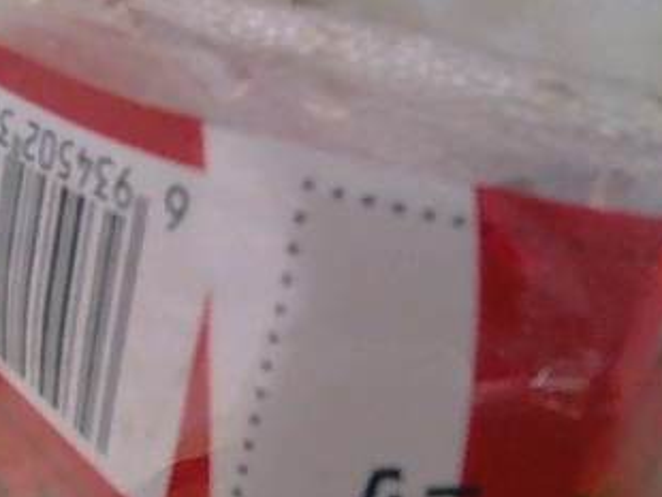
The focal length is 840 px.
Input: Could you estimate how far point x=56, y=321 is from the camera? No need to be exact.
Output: 5 centimetres
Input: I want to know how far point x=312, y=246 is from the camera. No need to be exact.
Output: 5 centimetres
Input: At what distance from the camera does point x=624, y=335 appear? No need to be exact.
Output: 5 centimetres
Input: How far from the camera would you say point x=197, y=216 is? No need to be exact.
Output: 5 centimetres
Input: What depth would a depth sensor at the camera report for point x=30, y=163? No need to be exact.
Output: 5 centimetres
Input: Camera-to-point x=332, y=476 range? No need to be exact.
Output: 5 centimetres
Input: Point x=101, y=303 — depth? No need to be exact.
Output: 5 centimetres
